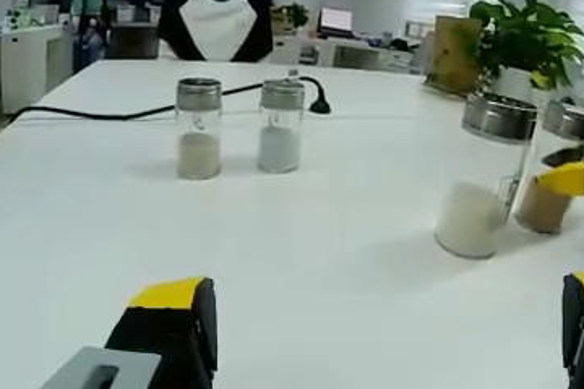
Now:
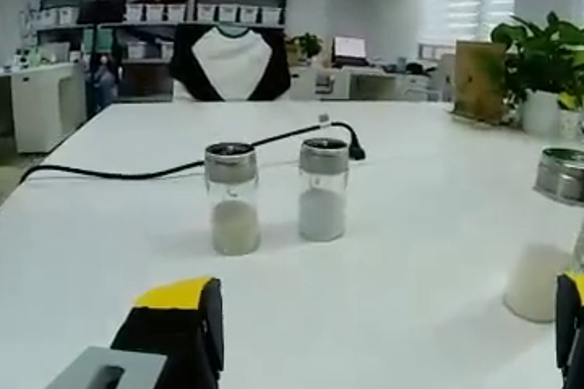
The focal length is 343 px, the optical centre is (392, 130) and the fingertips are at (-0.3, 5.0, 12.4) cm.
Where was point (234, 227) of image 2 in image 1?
[197, 153]
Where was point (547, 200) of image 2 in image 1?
[472, 136]
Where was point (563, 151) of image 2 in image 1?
[493, 96]
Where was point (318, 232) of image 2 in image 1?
[274, 164]
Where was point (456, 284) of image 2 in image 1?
[393, 217]
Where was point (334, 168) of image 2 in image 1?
[291, 105]
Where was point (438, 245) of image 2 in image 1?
[384, 185]
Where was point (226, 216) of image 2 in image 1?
[191, 144]
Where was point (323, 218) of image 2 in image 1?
[279, 151]
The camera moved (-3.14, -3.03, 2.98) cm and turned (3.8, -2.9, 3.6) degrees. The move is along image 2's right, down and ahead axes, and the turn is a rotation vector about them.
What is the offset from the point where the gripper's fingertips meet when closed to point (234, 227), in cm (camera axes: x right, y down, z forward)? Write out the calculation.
Same point in image 1: (197, 153)
Lens distortion: too large to triangulate
Depth ≈ 25.0 cm
Right of the camera ≈ -12.9 cm
Down from the camera ≈ 7.9 cm
Offset = (right, down, depth) − fingertips = (-12.9, 7.9, 25.0) − (-0.3, 5.0, 12.4) = (-12.6, 2.9, 12.6) cm
Between the fingers? no
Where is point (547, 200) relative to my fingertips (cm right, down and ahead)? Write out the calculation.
Same point in image 1: (472, 136)
Lens distortion: too large to triangulate
Depth ≈ 20.2 cm
Right of the camera ≈ 10.0 cm
Down from the camera ≈ 4.5 cm
Offset = (right, down, depth) − fingertips = (10.0, 4.5, 20.2) − (-0.3, 5.0, 12.4) = (10.3, -0.5, 7.8) cm
Between the fingers? no
